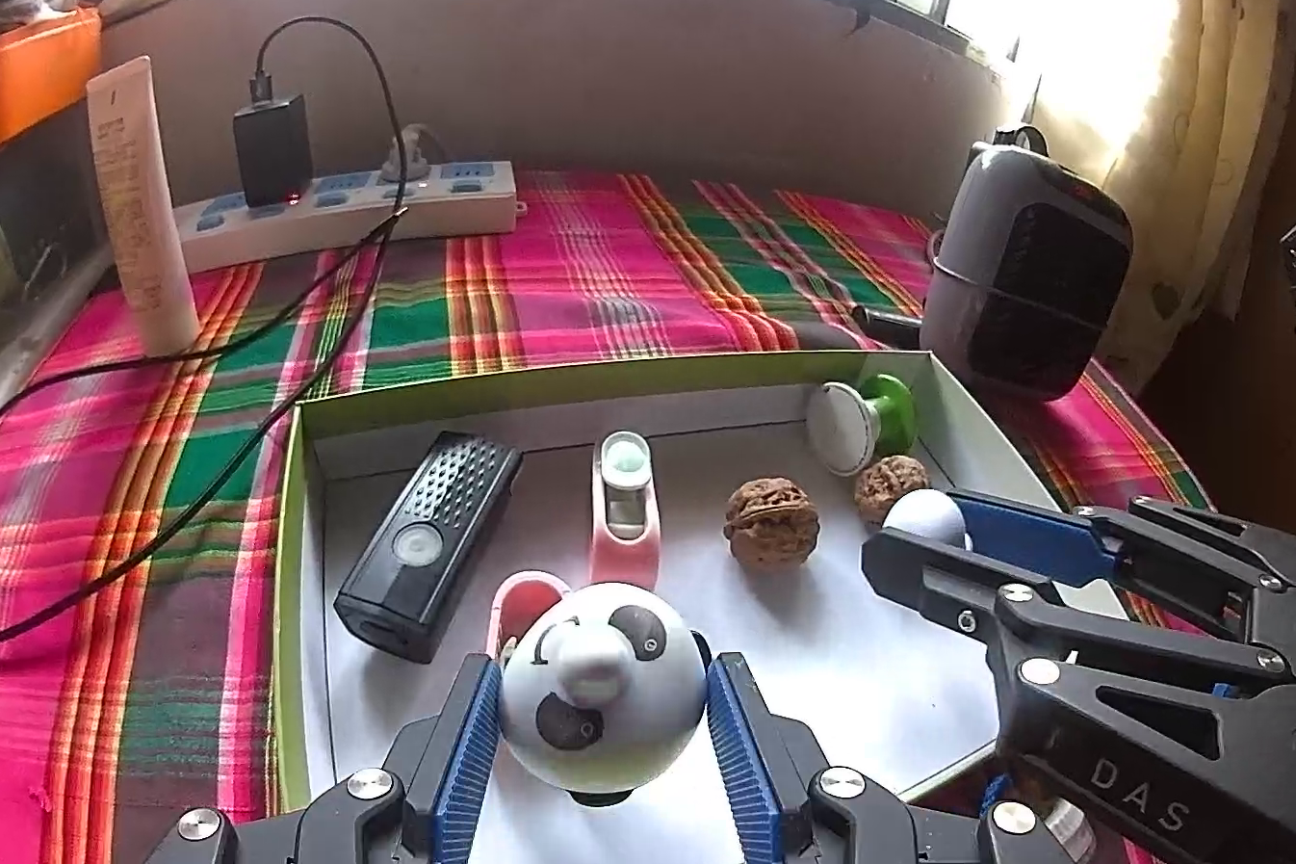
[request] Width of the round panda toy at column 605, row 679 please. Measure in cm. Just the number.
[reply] 3.9
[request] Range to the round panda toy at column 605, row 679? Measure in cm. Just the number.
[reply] 10.7
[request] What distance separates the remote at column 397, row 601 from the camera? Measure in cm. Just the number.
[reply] 13.3
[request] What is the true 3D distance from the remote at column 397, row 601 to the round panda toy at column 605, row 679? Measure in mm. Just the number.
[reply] 56
